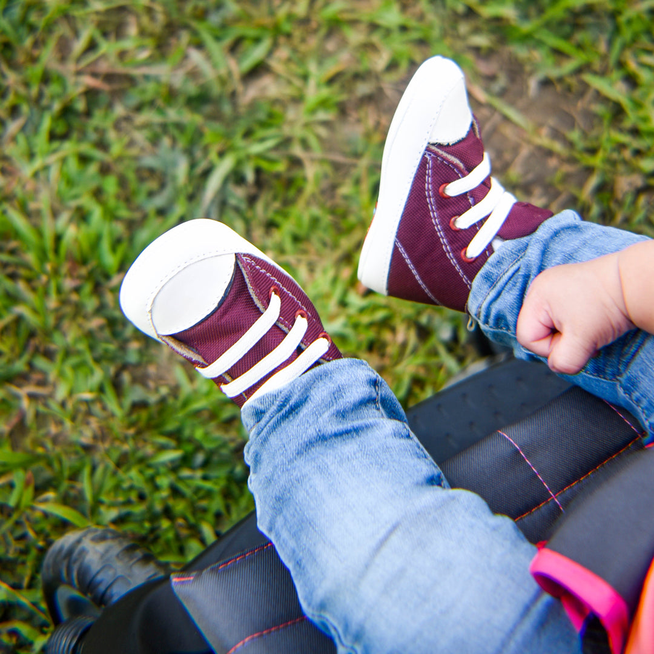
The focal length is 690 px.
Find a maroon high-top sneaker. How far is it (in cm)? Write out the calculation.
Location: (438, 196)
Edge pixels: (432, 302), (444, 59)
Apparent size = √((444 − 432)² + (302 − 59)²) = 243 px
Real size ≈ 11.0 cm
Distance from the camera = focal length × real size / apparent size = 690 × 11.0 / 243 = 31.2 cm
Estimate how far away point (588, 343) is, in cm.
24.9
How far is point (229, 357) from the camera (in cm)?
30.1
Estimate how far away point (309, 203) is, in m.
0.38
